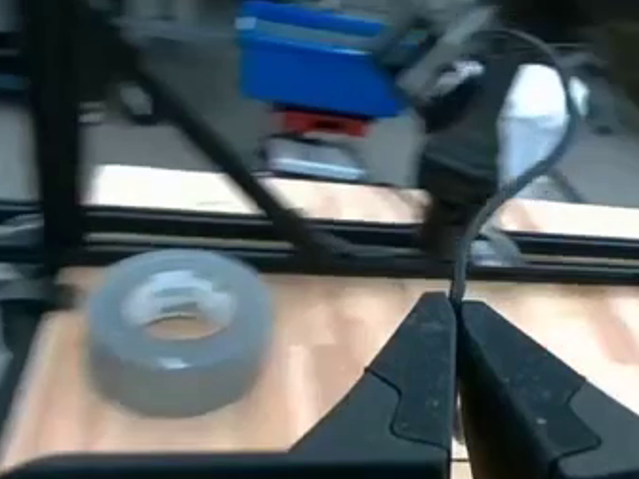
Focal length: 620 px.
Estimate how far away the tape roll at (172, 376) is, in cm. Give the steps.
Physical size ≈ 12.1 cm
Opposite edges: (90, 333), (269, 333)
Size in pixels = 269 − 90 = 179 px
Depth = focal length × physical size ÷ size in pixels = 620 × 12.1 ÷ 179 = 41.9 cm
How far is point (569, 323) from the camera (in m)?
0.632
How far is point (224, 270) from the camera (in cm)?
50.6
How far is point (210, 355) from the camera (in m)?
0.423
